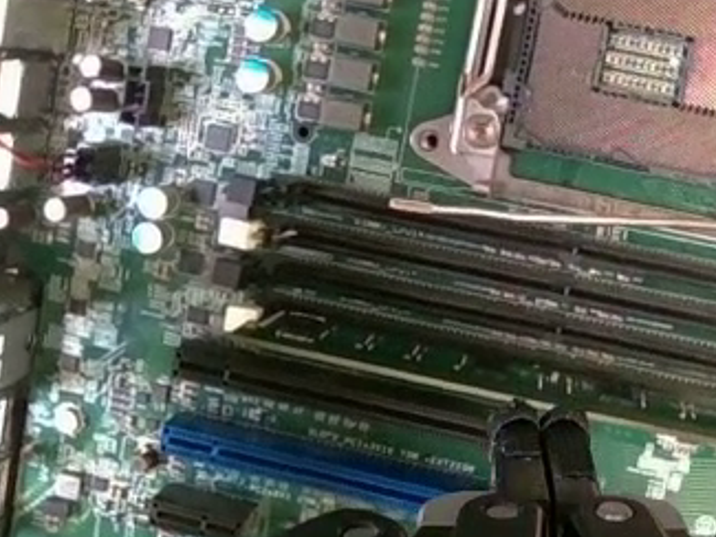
- point 567,494 distance from viewpoint (meters): 0.12
- point 205,203-point 609,9 closer to camera: point 609,9
- point 307,31 distance to camera (meters): 0.21
- range point 609,9 to point 567,494 (meters): 0.12
